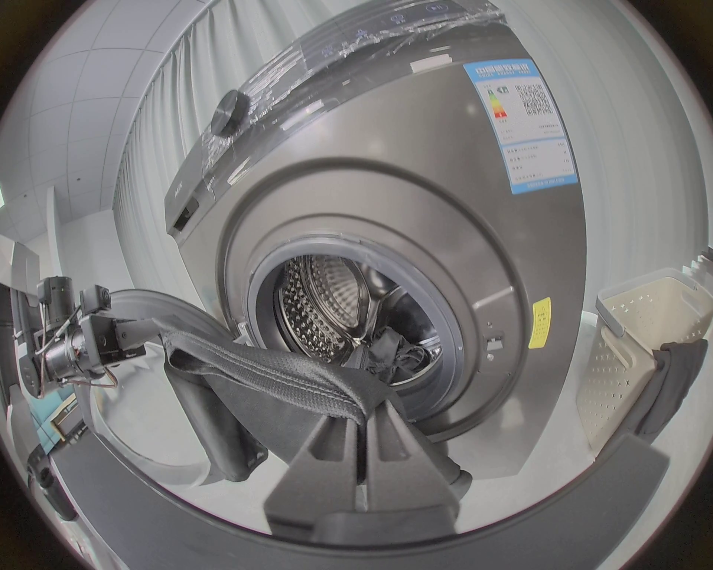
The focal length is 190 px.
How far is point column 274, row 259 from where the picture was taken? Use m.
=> About 0.22m from the camera.
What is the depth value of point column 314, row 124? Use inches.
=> The camera is 5in from point column 314, row 124.
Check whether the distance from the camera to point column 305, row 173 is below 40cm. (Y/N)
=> Y
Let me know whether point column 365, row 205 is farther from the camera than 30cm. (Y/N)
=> N
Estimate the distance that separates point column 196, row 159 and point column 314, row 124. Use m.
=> 0.21m
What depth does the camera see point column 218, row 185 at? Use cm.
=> I'd say 20cm.
